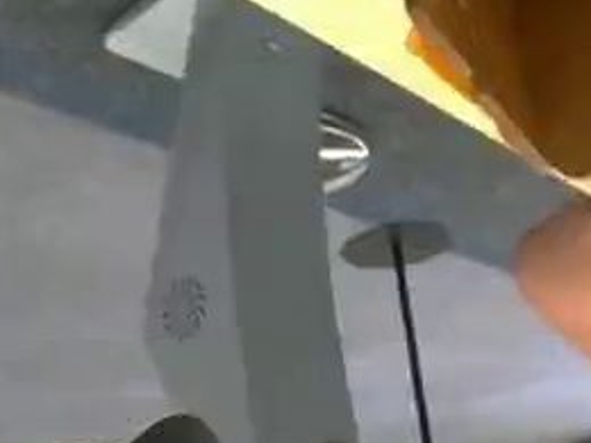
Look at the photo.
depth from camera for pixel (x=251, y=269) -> 130.4 cm.
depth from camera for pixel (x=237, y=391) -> 122.3 cm.
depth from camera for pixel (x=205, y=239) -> 133.5 cm.
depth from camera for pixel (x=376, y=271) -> 265.7 cm.
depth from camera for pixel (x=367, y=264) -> 260.8 cm.
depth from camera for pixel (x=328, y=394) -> 131.8 cm.
